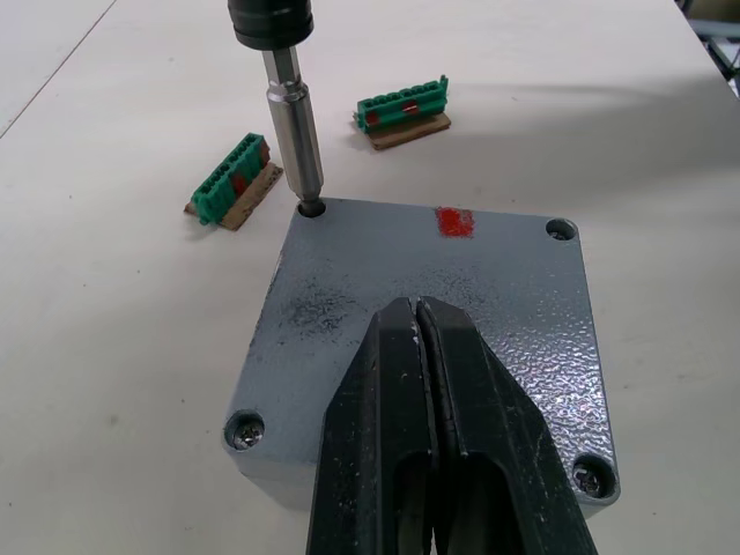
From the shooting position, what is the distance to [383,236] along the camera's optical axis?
11.9cm

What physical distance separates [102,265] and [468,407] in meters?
0.16

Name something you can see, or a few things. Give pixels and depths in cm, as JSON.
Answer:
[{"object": "grey lid", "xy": [396, 264], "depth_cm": 11.4}]

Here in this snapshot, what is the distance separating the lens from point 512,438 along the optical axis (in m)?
0.06

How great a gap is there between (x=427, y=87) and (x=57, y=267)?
17.8 cm

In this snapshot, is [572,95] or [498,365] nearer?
[498,365]

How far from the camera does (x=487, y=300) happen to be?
0.11 meters

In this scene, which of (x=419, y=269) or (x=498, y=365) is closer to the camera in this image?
(x=498, y=365)

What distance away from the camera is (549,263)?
4.52 inches

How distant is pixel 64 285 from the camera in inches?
6.68

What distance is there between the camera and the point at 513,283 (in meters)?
0.11

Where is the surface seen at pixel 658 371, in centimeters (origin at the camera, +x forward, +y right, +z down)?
(14.4, 9.2, 3.0)

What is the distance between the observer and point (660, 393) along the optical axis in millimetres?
139

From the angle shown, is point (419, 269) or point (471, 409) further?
point (419, 269)

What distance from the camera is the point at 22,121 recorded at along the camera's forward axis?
9.16 inches

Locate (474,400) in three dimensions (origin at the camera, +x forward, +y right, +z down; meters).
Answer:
(0.067, 0.015, 0.018)

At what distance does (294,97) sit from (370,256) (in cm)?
4.1
